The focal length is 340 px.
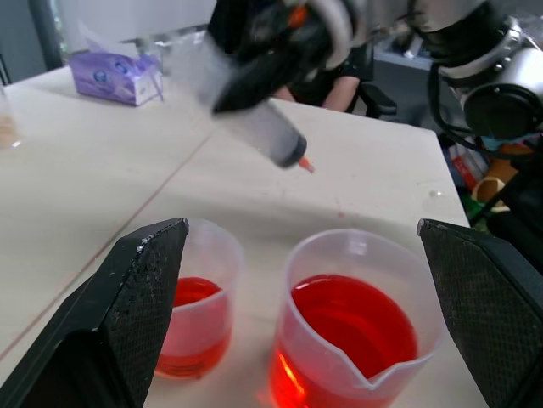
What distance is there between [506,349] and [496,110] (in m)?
0.266

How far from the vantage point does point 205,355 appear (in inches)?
8.90

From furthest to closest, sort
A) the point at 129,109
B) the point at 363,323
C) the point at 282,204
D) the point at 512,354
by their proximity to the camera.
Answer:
1. the point at 129,109
2. the point at 282,204
3. the point at 363,323
4. the point at 512,354

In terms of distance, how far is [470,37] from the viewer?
0.252 m

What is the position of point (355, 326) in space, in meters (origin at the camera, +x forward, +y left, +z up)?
(0.231, -0.059, -0.083)

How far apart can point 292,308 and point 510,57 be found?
258 millimetres

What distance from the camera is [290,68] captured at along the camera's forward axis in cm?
20.8

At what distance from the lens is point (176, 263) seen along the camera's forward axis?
0.088m

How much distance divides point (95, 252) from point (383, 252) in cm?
25.2

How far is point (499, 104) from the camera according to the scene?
26.3cm

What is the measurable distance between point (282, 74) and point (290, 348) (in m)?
0.162

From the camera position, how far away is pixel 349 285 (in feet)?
0.778

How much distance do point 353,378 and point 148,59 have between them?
610mm

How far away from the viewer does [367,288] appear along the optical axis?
0.763 ft

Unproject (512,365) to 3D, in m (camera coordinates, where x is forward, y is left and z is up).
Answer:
(0.062, -0.046, -0.030)

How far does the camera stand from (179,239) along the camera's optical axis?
92mm

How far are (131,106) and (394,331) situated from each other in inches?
21.47

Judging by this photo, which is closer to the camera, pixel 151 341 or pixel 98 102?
pixel 151 341

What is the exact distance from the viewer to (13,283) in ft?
0.880

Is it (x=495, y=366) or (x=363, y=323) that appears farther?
(x=363, y=323)

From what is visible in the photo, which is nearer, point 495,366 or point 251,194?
point 495,366

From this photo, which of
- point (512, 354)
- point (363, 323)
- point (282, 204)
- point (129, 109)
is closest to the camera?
point (512, 354)

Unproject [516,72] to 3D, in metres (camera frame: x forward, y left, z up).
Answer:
(0.253, -0.188, 0.102)
